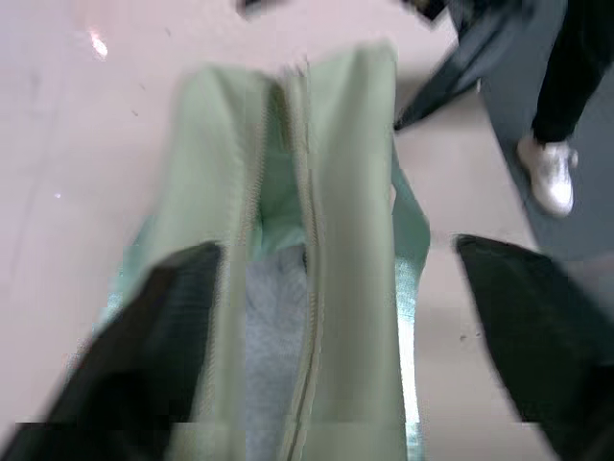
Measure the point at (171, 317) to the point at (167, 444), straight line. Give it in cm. 2.2 cm.
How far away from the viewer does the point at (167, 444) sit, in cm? 6.6 cm.
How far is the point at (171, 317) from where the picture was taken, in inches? 2.7 in.
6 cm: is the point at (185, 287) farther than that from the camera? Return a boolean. True
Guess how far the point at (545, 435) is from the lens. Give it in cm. 6.9 cm.
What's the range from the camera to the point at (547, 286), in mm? 68 mm.
